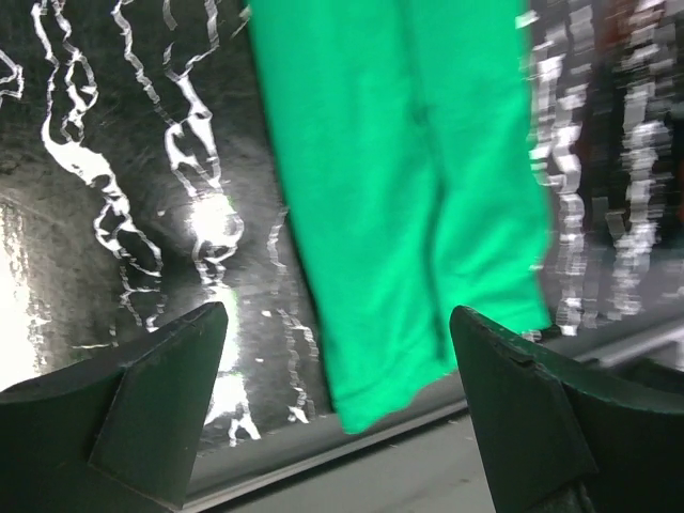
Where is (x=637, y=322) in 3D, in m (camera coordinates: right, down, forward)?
(0.348, 0.073, 0.488)

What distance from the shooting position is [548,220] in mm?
380

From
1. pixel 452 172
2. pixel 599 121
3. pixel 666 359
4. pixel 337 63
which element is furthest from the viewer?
pixel 666 359

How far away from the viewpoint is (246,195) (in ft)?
0.803

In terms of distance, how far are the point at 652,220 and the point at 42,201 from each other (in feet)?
1.870

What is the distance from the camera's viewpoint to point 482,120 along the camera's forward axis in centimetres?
32.1

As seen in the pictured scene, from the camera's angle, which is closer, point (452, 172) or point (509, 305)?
point (452, 172)

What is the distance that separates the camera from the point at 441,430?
13.72 inches

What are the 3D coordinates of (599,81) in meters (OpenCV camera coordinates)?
(0.244, -0.171, 0.393)

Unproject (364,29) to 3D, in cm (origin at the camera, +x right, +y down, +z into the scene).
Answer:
(1.4, -14.7, 26.3)

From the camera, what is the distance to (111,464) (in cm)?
7.8

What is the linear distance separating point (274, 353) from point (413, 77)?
0.207m

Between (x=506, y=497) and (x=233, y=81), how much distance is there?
0.755 ft

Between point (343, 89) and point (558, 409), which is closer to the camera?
point (558, 409)

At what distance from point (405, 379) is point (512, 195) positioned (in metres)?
0.177

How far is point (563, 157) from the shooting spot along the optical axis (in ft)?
1.251

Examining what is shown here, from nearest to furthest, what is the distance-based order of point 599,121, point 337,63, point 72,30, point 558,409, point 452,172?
1. point 558,409
2. point 72,30
3. point 337,63
4. point 452,172
5. point 599,121

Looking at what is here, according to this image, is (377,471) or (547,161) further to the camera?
(547,161)

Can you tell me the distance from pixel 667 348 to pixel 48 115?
66.7cm

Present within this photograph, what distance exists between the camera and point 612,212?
432 mm

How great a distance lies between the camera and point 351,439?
30.7cm

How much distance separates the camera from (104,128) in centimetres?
20.6

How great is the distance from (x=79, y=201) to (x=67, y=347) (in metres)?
0.075
